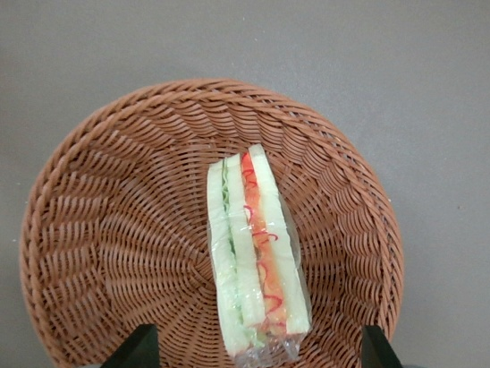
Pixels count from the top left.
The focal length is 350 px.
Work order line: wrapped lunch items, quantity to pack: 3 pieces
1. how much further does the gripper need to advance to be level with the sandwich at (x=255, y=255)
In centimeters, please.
~4.8 centimeters
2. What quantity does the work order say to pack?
The work order says to pack 3 pieces.
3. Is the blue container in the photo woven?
It's woven, but brown, not blue.
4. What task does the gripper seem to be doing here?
It seems to be picking up a wrapped food item from a container or placing it there.
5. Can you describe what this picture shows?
A sandwich in clear wrapping lies in a round brown woven basket on a plain grey surface, with two dark gripper tips at the bottom edge.
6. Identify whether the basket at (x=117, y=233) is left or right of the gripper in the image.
Left
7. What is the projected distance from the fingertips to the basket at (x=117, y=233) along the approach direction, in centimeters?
~14.3 centimeters
